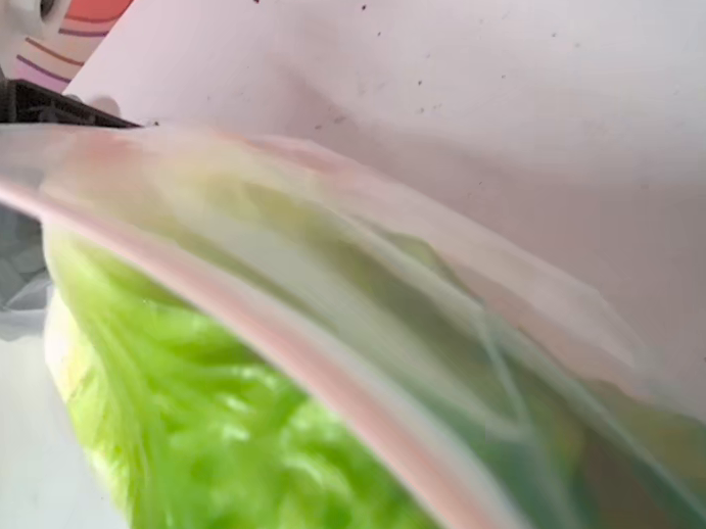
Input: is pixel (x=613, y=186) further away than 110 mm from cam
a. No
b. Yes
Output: b
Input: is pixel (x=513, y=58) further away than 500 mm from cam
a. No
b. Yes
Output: a
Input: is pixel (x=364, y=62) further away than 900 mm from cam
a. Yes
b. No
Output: b
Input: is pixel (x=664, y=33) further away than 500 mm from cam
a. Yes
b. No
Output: b
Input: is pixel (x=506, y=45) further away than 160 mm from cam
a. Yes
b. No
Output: a
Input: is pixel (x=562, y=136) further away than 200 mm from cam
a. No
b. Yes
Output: b
